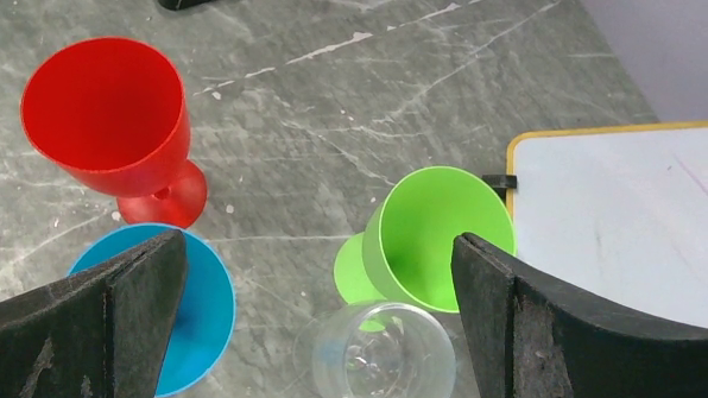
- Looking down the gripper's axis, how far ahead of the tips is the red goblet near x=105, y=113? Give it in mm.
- 145 mm.
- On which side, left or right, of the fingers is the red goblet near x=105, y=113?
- Left.
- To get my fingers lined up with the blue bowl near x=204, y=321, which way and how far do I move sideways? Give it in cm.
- 7.7 cm left.
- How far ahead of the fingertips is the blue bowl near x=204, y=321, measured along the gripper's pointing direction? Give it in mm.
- 32 mm.
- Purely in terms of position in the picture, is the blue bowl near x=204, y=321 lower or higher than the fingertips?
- Lower.
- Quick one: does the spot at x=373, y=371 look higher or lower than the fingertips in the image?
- Lower.
